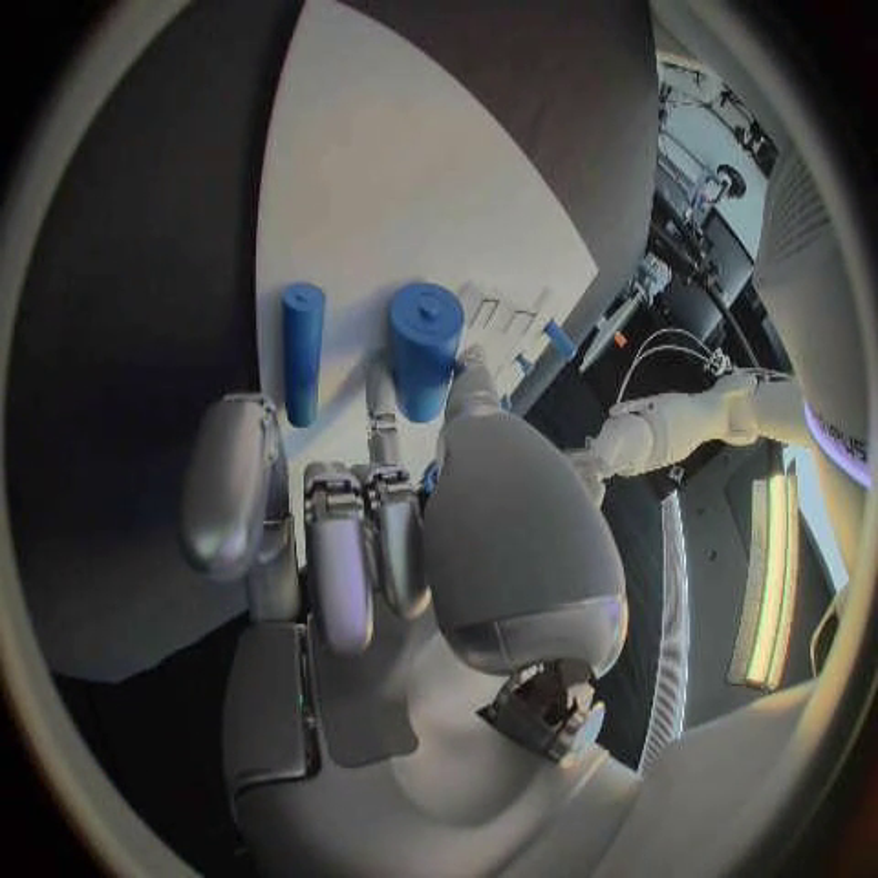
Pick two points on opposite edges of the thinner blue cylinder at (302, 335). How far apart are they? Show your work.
True size ≈ 4.6 cm
Edge pixels: (302, 284), (302, 427)
Apparent size = 427 - 284 = 143 px
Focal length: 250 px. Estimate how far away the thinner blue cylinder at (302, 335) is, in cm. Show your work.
Depth = focal length * true size / apparent size = 250 * 4.6 / 143 = 8.0 cm
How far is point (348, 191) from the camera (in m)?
0.060
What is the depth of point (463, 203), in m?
0.090
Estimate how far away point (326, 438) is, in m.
0.144
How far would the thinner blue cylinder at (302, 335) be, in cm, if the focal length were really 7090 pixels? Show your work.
Depth = focal length * true size / apparent size = 7090 * 4.6 / 143 = 228.1 cm
